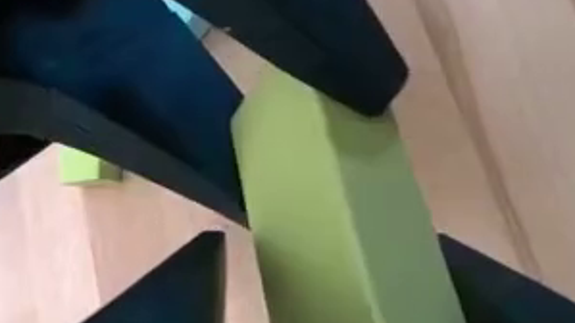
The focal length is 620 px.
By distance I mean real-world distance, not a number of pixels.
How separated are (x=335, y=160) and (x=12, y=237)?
11.71 inches

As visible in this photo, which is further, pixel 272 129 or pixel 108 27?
pixel 108 27

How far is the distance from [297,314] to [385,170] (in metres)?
0.024

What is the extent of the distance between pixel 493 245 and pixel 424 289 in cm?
13.7

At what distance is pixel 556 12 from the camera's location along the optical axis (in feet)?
0.689

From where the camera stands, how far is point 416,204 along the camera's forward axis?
0.290 feet

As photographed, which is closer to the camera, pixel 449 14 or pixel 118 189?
pixel 449 14

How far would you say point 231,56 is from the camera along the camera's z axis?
278 millimetres

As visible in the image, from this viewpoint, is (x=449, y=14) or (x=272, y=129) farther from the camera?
(x=449, y=14)

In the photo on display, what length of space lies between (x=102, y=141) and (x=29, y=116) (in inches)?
0.62

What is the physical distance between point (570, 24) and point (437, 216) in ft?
0.253

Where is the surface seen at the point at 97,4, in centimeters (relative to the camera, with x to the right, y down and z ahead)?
(-4.2, -3.4, 13.5)

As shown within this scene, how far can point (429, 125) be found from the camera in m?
0.226

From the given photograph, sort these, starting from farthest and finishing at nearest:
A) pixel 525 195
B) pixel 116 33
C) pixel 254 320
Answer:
pixel 254 320, pixel 525 195, pixel 116 33

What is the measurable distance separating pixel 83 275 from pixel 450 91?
194 mm

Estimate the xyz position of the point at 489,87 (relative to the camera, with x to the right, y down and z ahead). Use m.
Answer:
(0.069, -0.026, 0.218)

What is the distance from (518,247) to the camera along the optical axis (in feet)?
0.671

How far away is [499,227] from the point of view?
0.209m

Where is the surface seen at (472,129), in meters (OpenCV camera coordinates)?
(0.064, -0.011, 0.218)

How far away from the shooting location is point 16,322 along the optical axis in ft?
1.061

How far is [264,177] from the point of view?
0.101 m

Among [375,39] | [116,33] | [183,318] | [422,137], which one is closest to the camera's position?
[183,318]

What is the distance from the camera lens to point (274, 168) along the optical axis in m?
0.098
